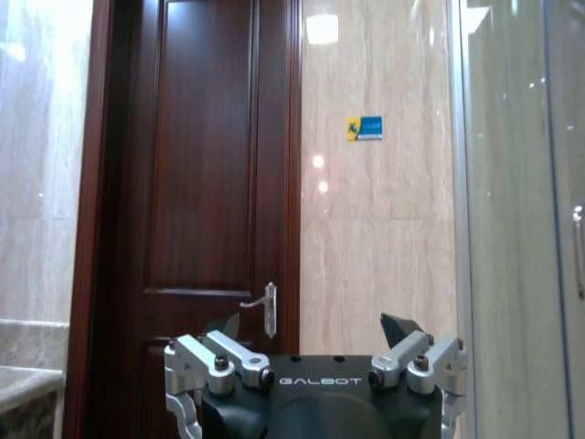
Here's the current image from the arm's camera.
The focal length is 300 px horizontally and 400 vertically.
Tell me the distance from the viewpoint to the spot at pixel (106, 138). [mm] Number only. 1133
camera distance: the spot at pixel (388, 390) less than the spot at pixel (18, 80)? Yes
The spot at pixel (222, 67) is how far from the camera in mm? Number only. 1210
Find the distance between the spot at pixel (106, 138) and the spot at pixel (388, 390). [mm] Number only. 1294
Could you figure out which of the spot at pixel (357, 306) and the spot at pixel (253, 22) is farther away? spot at pixel (253, 22)
